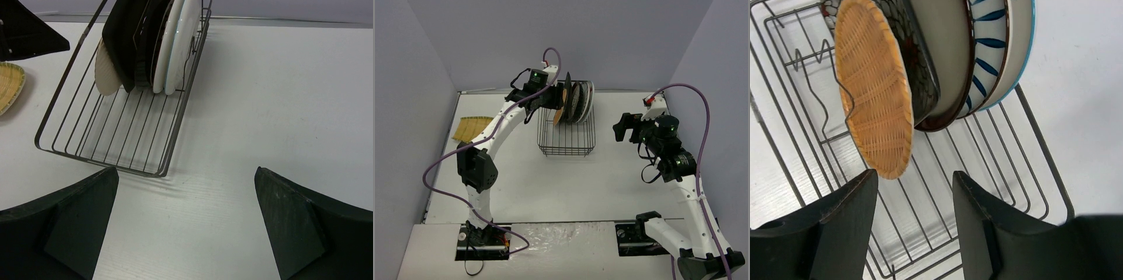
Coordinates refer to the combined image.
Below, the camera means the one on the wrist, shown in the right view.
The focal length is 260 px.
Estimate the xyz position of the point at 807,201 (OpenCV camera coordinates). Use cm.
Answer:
(-16.9, 8.0, 33.5)

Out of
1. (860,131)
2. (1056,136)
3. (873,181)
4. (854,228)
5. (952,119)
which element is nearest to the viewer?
(854,228)

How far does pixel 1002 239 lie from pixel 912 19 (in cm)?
17.3

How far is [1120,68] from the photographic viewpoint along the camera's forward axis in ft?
1.561

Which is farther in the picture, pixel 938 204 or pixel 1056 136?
pixel 1056 136

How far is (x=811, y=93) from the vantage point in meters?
0.347

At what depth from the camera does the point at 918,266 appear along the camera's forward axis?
1.196ft

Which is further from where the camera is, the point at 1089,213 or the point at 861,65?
the point at 1089,213

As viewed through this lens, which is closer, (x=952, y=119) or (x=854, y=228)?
(x=854, y=228)

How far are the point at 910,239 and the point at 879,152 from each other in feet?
0.487

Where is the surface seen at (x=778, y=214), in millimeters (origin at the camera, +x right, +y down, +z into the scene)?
(-203, 95, 325)

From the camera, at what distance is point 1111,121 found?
46.2cm

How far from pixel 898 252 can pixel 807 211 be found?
0.303 meters

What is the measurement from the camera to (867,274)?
34.5 centimetres

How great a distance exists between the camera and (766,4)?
0.324 meters

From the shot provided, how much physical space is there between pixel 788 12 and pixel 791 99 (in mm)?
114

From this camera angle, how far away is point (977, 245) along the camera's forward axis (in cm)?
8.6

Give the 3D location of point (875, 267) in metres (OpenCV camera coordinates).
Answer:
(-0.083, 0.174, 0.349)

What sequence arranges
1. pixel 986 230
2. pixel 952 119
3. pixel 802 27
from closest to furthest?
pixel 986 230
pixel 952 119
pixel 802 27

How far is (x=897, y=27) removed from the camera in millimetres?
221

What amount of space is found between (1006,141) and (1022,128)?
1.37 inches

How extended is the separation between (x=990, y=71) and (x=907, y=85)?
0.301ft

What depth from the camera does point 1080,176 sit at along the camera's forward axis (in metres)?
0.439
